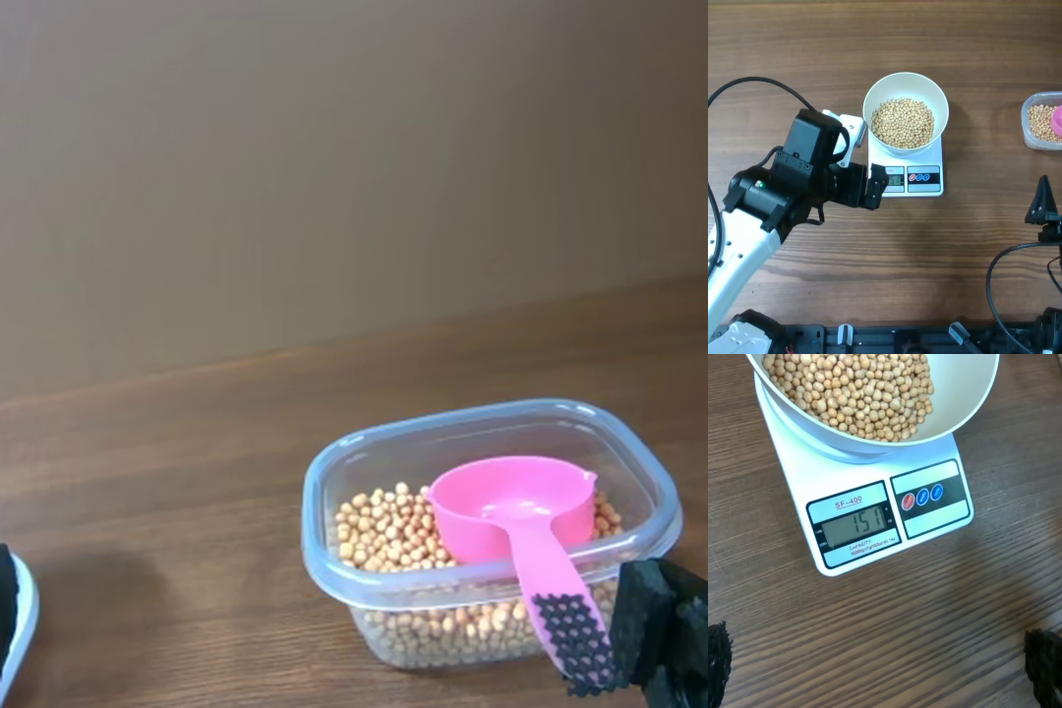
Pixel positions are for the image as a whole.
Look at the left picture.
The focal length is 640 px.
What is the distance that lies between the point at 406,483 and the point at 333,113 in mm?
344

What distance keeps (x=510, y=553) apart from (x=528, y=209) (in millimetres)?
412

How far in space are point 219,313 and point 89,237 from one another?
5.43 inches

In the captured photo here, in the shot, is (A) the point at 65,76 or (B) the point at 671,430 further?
(A) the point at 65,76

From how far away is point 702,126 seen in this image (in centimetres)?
58.1

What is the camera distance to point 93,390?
624 millimetres

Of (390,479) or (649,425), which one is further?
(649,425)

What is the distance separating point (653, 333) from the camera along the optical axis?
0.546 meters

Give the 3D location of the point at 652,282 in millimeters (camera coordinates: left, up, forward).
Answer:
(-294, 71, 642)

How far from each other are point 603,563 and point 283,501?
0.226 m

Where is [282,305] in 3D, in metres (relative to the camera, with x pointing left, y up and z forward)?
(0.070, 0.047, 0.620)

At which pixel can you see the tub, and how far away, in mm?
(353, 462), 337 mm

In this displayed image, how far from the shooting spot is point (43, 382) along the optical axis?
0.635m

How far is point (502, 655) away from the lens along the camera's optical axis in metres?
0.281

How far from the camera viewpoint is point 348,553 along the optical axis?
304 mm

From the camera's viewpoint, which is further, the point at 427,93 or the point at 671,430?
the point at 427,93

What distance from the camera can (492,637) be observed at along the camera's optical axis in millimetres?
272

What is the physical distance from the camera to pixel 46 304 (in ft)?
1.966
